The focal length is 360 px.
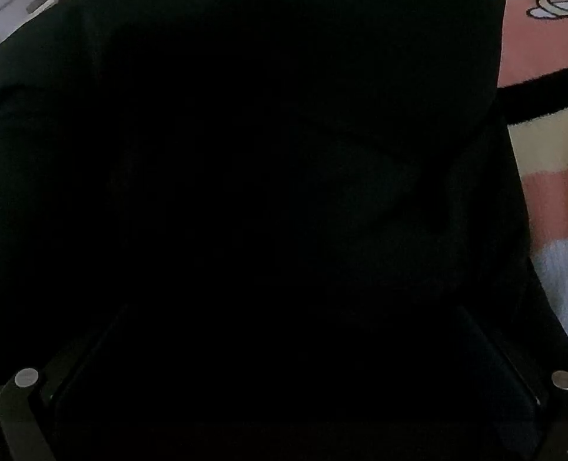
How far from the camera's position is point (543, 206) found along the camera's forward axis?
0.477ft

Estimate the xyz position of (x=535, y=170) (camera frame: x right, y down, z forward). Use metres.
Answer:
(0.134, -0.029, 0.158)

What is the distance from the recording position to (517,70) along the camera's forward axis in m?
0.205

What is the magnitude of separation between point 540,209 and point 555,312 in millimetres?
53

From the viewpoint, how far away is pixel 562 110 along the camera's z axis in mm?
168

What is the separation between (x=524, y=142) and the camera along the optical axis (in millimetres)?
171

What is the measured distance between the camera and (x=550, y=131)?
0.544 feet

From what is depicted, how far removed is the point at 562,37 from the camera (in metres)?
0.204

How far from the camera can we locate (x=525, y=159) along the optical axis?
0.539ft

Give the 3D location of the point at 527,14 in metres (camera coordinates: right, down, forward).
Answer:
(0.228, -0.196, 0.237)

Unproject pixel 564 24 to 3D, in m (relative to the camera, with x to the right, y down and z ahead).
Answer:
(0.251, -0.177, 0.211)

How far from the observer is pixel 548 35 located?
21.2cm

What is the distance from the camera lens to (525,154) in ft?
0.543
